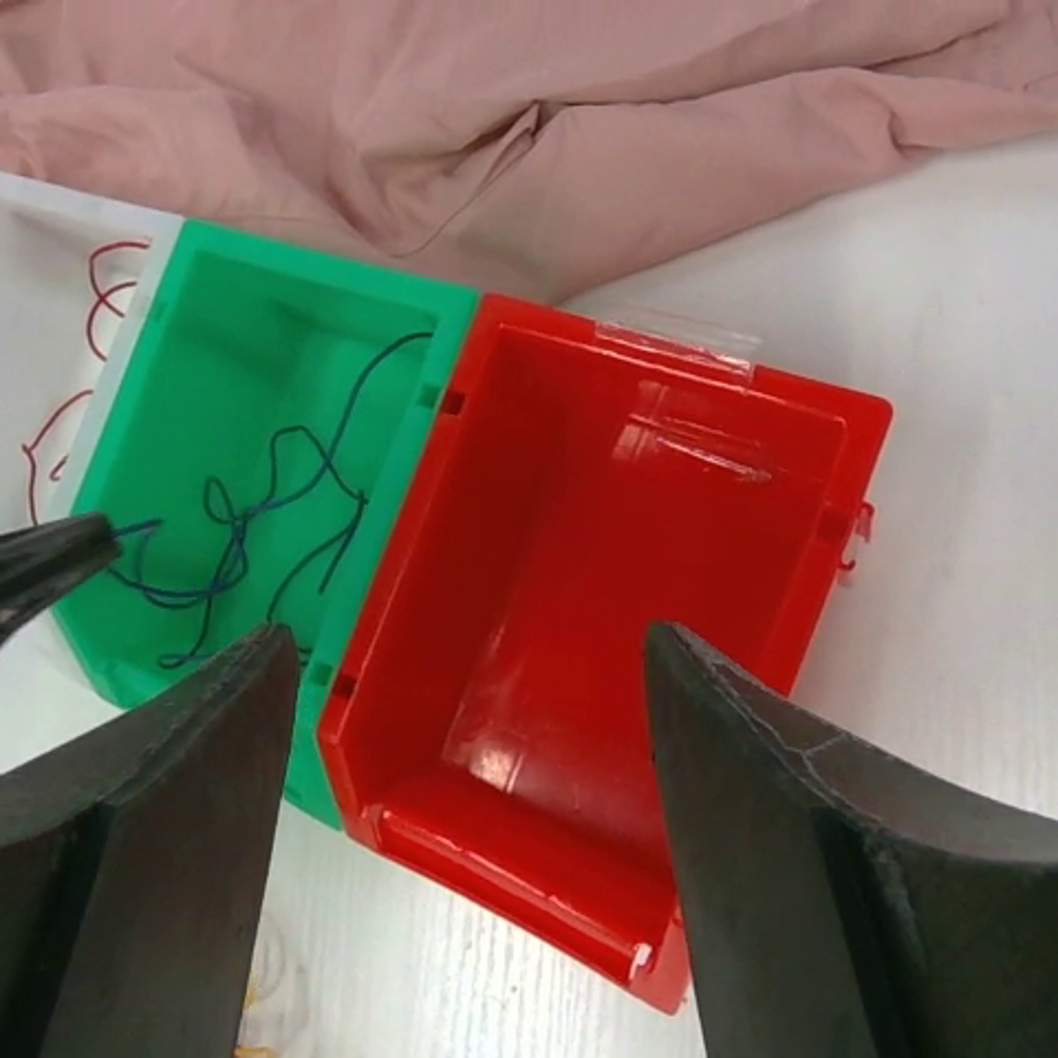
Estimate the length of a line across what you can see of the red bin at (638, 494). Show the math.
Physical size ≈ 17.5 cm
Edge pixels: (483, 905), (689, 348)
Size in the image = √((689 − 483)² + (905 − 348)²) = 594 px
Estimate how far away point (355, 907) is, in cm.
35.3
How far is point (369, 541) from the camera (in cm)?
28.6
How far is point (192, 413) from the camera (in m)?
0.352
